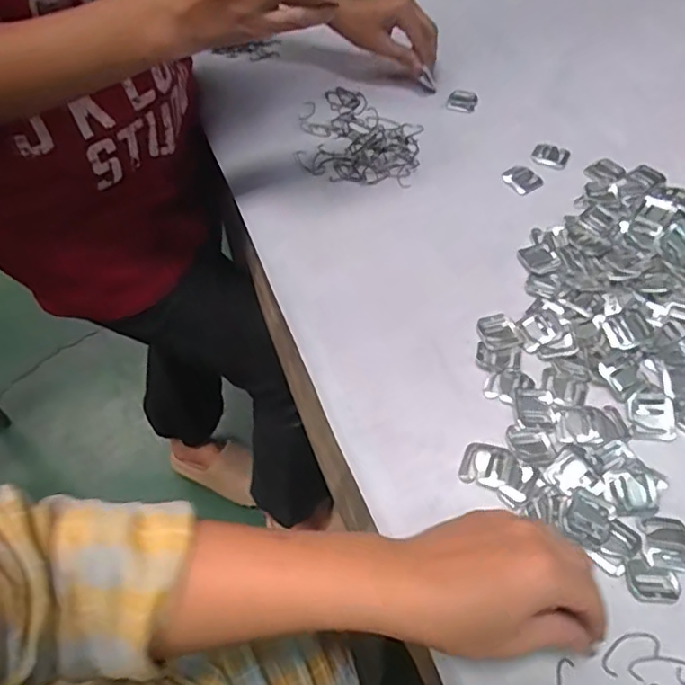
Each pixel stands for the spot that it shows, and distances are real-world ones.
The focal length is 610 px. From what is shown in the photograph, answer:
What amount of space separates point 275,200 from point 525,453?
0.336m

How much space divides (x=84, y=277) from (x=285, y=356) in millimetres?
210

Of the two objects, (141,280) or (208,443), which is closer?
(141,280)

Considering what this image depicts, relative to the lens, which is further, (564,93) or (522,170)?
(564,93)

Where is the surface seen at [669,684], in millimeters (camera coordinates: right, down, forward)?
(190, 199, 355)

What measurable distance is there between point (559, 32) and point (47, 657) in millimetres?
801

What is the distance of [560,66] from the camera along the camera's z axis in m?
0.700

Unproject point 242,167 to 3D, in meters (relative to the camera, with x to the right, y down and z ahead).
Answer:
(-0.102, -0.177, 0.618)

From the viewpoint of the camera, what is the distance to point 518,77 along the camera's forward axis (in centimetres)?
70.0

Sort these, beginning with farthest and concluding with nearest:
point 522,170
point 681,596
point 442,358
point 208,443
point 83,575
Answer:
1. point 208,443
2. point 522,170
3. point 442,358
4. point 681,596
5. point 83,575

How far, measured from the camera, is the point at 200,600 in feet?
0.993

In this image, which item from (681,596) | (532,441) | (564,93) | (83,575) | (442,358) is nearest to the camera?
(83,575)

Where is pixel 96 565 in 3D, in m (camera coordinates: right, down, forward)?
(-0.121, 0.110, 0.299)

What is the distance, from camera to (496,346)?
1.611ft

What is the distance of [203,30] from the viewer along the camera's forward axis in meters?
0.421

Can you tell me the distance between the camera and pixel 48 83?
427 millimetres

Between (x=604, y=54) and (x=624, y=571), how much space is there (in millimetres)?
599

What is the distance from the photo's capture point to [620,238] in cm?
54.5

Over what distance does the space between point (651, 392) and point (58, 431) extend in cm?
121.1

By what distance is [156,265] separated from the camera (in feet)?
2.026

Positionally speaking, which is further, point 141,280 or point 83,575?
point 141,280

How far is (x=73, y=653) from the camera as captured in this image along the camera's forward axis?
0.982 ft

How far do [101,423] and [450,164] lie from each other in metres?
1.006
